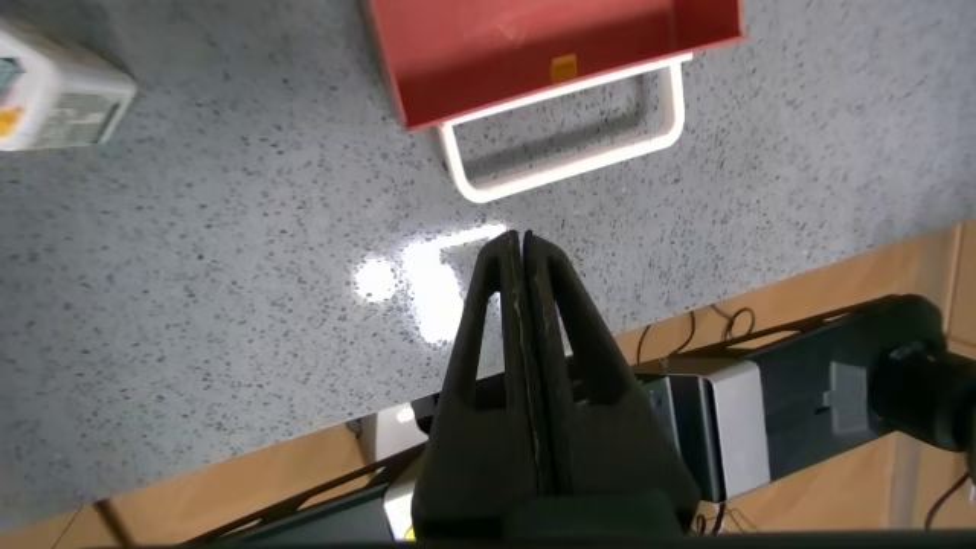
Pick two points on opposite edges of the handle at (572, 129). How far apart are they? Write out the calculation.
Physical size ≈ 14.9 cm
Opposite edges: (449, 166), (683, 96)
Apparent size = √((683 − 449)² + (166 − 96)²) = 244 px
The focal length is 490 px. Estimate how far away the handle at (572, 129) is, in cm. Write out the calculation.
Depth = focal length × physical size ÷ apparent size = 490 × 14.9 ÷ 244 = 29.9 cm
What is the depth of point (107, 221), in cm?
27.6
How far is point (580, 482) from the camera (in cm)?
6.8
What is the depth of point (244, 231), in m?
0.295
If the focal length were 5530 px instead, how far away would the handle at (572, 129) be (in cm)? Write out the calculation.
Depth = focal length × physical size ÷ apparent size = 5530 × 14.9 ÷ 244 = 337.7 cm
